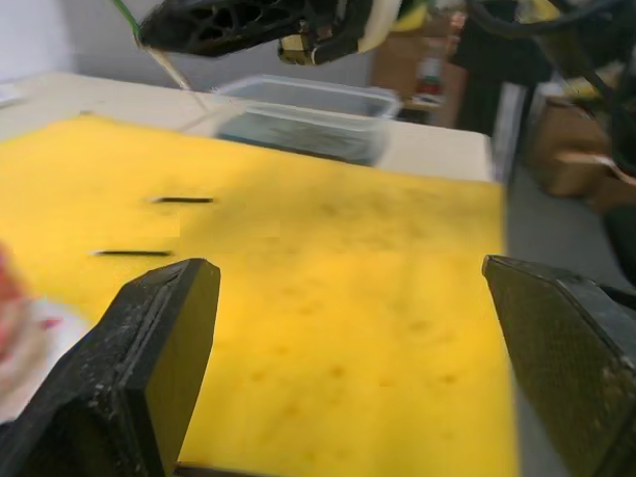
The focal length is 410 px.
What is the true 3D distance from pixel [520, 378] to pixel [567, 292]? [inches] 0.9 inches
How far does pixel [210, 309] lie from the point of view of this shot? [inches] 3.6 inches
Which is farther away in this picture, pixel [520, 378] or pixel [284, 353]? pixel [284, 353]
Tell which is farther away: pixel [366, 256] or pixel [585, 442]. pixel [366, 256]
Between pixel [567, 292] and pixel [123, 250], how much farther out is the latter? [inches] 7.8 inches
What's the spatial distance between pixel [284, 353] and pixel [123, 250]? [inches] 5.4 inches
